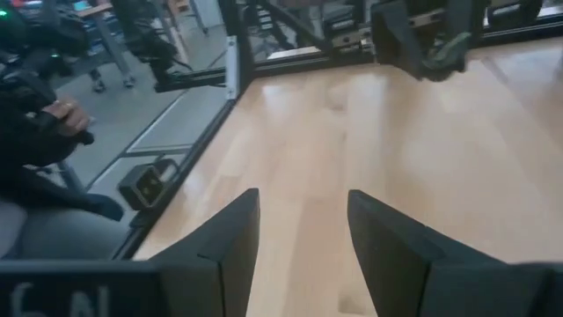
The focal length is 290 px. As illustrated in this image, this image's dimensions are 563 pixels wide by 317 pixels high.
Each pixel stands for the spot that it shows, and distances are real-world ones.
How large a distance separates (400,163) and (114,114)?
4067 mm

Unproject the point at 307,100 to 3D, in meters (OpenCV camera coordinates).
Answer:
(0.054, -0.111, 0.553)

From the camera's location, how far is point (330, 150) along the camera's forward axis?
1.334 feet

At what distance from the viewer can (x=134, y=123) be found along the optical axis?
128.70 inches

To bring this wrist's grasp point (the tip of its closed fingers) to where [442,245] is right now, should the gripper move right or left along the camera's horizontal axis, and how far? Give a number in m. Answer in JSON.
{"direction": "right", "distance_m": 0.026}

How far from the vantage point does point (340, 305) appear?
232 mm

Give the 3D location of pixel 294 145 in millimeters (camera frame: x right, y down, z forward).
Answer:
(22, -19, 436)

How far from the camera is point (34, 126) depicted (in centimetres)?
43.5

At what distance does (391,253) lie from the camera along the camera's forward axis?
73mm

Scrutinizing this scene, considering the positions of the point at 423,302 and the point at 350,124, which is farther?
the point at 350,124

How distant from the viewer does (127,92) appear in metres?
4.37

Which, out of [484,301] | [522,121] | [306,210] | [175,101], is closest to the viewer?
[484,301]

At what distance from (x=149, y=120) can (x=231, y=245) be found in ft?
11.66

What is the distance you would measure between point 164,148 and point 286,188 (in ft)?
7.96

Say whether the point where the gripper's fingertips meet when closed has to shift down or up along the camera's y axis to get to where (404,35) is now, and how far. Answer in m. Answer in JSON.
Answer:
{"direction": "up", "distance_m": 0.122}

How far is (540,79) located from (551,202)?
27.4 centimetres

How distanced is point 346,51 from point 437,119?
31.0 centimetres

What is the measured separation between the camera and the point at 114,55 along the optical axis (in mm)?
4523

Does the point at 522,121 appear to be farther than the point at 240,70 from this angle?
No

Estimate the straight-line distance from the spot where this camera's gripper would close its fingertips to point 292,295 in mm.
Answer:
172

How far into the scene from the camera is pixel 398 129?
409 millimetres

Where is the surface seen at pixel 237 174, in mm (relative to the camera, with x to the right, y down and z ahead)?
(-62, 24, 411)

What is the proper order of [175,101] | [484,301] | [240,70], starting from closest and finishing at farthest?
[484,301] → [240,70] → [175,101]

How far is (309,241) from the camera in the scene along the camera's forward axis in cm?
28.9

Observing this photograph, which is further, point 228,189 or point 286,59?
point 286,59

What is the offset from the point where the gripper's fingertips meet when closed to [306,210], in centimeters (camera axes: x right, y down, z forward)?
(2.0, 4.1, 21.6)

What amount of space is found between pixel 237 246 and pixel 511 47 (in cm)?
69.3
